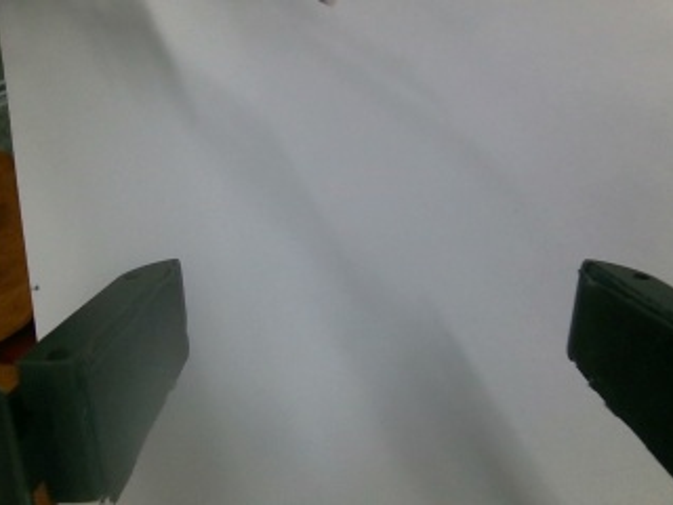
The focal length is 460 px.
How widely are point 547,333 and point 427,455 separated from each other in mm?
56

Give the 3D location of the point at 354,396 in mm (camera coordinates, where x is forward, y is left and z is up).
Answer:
(148, -6, -47)

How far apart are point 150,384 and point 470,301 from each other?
111mm

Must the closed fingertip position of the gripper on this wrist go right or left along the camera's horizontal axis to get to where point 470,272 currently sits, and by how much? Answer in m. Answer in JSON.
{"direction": "right", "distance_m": 0.038}

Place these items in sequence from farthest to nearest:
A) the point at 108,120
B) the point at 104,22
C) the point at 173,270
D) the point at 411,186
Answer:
the point at 104,22 > the point at 108,120 > the point at 411,186 > the point at 173,270

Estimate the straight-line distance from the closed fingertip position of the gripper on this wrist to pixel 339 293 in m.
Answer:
0.052

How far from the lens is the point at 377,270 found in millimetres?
165

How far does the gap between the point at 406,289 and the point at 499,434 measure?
54mm

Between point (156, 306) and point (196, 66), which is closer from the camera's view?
point (156, 306)

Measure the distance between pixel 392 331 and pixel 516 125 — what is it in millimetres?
101

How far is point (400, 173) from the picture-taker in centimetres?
18.2

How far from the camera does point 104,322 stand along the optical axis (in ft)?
0.227

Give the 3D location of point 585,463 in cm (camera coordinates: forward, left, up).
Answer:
(13.4, -7.4, -6.3)

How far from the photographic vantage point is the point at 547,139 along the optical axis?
18.2 centimetres

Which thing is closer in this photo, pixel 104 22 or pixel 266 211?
pixel 266 211

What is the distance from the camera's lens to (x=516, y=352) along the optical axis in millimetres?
149

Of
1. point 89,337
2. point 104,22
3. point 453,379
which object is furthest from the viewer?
point 104,22

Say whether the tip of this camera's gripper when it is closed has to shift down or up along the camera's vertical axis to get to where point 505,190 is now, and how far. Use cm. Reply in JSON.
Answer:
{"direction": "up", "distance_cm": 3.0}

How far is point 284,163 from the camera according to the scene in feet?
0.619

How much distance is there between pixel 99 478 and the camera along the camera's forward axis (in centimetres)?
6.4

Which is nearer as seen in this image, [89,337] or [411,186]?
[89,337]

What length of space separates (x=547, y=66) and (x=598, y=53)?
23mm

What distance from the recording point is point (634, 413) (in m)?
0.079

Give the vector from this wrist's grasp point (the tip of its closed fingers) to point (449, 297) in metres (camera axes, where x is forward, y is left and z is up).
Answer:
(0.046, -0.030, -0.009)

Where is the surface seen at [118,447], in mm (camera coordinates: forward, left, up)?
(68, 33, -29)

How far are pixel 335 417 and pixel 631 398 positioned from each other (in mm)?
88

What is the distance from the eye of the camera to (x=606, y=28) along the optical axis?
20.4 cm
